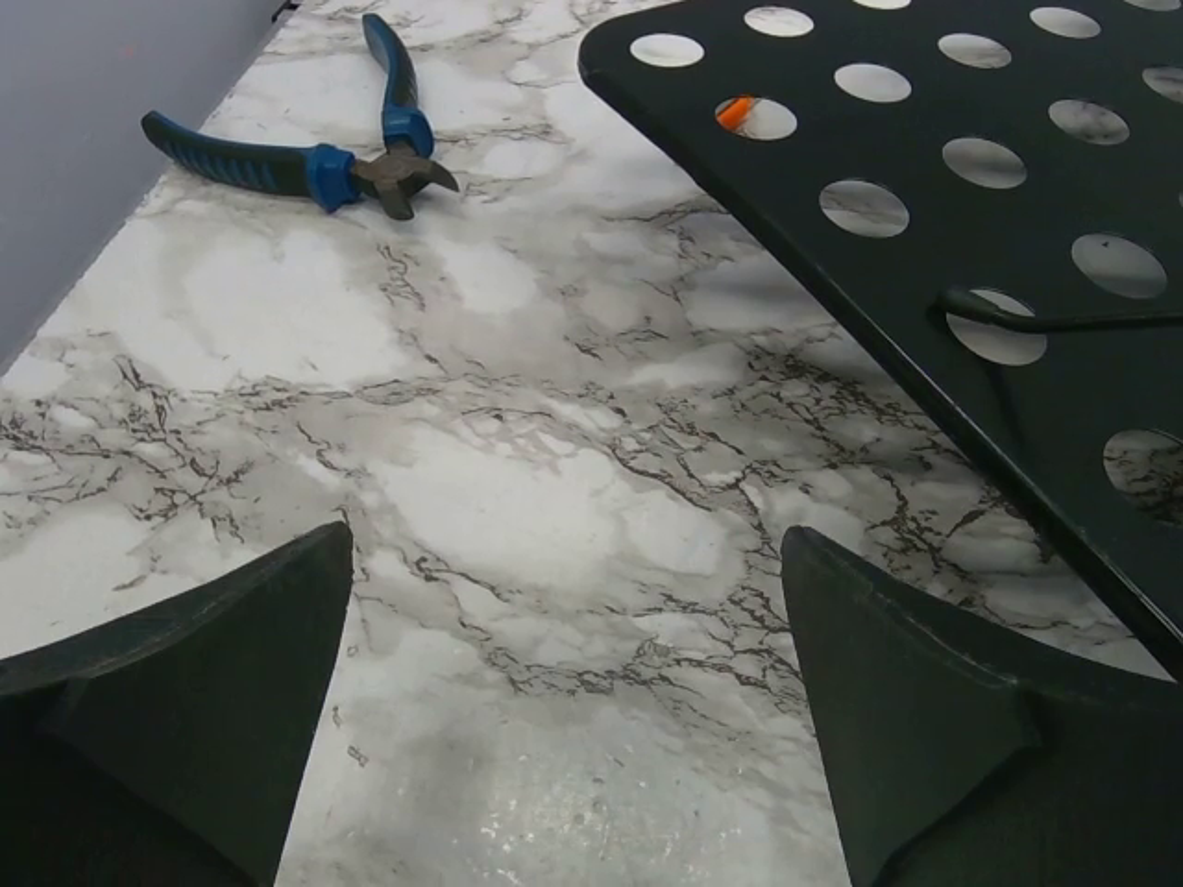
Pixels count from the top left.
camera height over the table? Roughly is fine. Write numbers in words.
Twenty centimetres
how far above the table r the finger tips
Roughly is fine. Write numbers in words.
Six centimetres
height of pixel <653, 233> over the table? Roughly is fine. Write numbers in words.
Zero centimetres
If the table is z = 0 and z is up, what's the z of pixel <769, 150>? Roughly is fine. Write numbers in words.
Eight centimetres
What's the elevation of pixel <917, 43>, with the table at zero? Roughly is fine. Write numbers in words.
Seven centimetres
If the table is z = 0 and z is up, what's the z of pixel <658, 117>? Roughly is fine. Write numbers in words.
Eight centimetres
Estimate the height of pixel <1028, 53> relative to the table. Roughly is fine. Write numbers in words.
Seven centimetres
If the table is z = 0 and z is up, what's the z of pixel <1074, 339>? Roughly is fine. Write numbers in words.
Eight centimetres
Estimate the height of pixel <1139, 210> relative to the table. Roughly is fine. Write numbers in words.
Seven centimetres
